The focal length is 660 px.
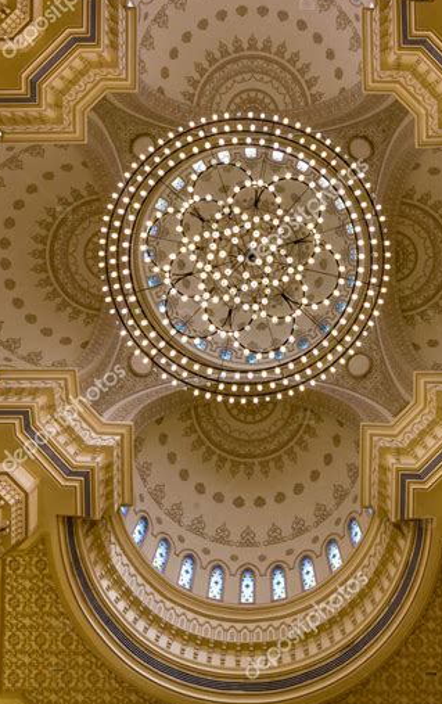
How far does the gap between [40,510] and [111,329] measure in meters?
4.66

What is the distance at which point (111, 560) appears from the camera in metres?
12.7

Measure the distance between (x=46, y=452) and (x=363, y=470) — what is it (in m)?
5.73

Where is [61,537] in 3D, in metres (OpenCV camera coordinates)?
(-2.71, 3.13, 11.81)

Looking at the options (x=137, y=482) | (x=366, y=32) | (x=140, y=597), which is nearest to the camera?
(x=366, y=32)

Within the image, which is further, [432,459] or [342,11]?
[342,11]

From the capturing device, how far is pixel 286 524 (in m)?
16.4

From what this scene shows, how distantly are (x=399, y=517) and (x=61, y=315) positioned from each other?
839cm

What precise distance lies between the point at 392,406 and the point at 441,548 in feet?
10.9

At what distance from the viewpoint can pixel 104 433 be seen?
41.1 ft

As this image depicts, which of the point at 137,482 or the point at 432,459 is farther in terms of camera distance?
the point at 137,482

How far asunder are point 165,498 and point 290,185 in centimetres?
801

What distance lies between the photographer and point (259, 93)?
48.0ft

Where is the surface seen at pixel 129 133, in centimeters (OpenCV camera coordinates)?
(-200, -478, 1429)

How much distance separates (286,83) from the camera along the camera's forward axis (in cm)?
1444

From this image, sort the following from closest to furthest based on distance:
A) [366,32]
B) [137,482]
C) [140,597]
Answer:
1. [366,32]
2. [140,597]
3. [137,482]

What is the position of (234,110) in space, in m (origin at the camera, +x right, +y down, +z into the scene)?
(0.31, -5.52, 14.73)

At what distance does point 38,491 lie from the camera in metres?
11.4

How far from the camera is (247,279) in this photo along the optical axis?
402 inches

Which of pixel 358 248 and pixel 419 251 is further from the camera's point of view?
pixel 419 251

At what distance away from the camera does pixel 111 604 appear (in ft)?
40.2

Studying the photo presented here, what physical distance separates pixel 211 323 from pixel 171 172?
2692mm

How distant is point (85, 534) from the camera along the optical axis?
39.9 ft
